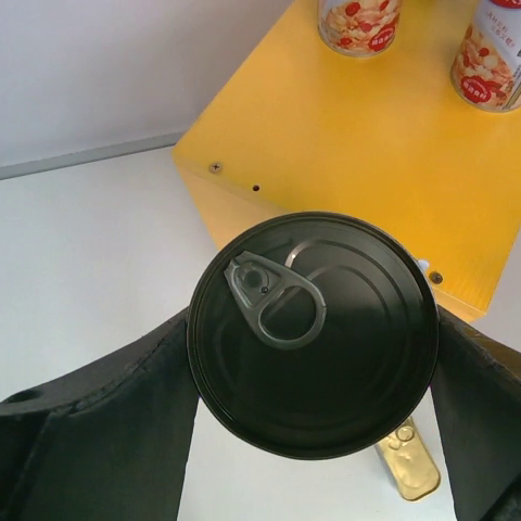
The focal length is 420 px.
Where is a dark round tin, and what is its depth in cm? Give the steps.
Location: (313, 330)
Opposite edges: (188, 335), (436, 335)
Size in pixels = 436 - 188 = 248 px
Actual size ≈ 7.2 cm
Depth = focal length · actual size / size in pixels = 420 · 7.2 / 248 = 12.2 cm
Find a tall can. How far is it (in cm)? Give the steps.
Location: (354, 27)
Opposite edges: (319, 28), (395, 28)
Size in pixels = 395 - 319 = 76 px
Actual size ≈ 5.8 cm
Depth = focal length · actual size / size in pixels = 420 · 5.8 / 76 = 32.1 cm
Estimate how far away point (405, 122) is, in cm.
31.3
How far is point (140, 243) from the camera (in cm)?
64.5
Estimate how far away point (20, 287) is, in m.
0.615
